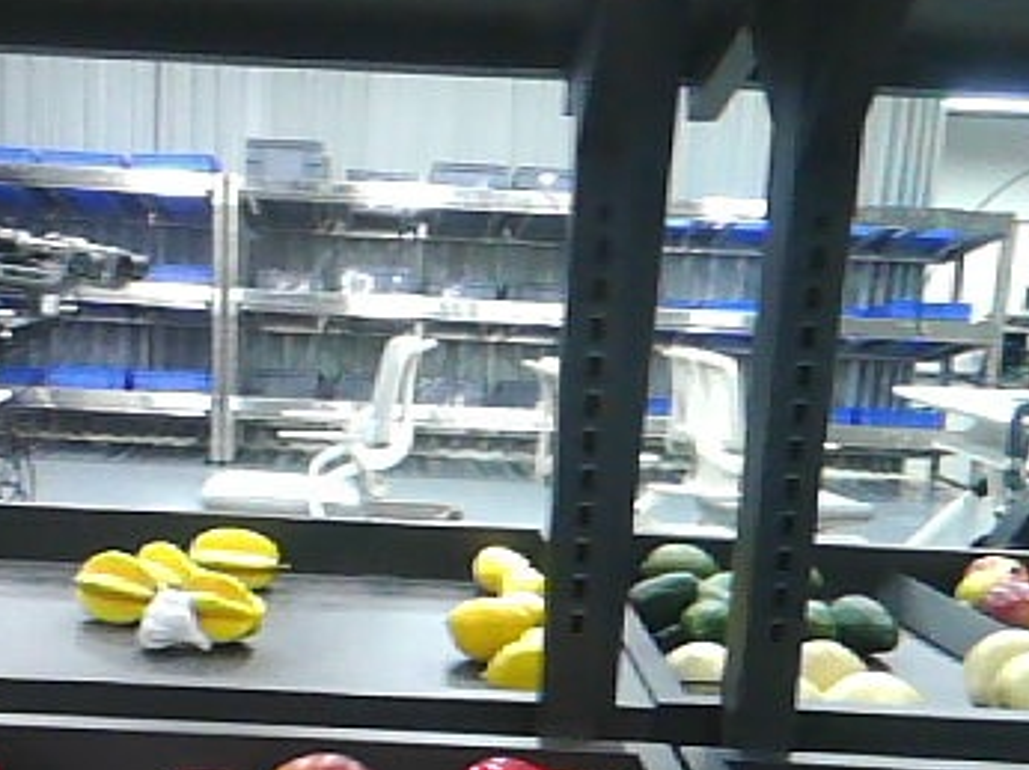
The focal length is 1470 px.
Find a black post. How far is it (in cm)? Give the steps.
Location: (634, 37)
Edge pixels: (566, 329), (649, 337)
Size in the image = sqrt((649 - 566)^2 + (337 - 329)^2) = 83 px
Physical size: about 5.3 cm
Depth = focal length * physical size / size in the image = 1470 * 5.3 / 83 = 93.9 cm
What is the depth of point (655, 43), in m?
0.88
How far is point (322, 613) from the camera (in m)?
1.56
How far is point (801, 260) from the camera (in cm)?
92.4
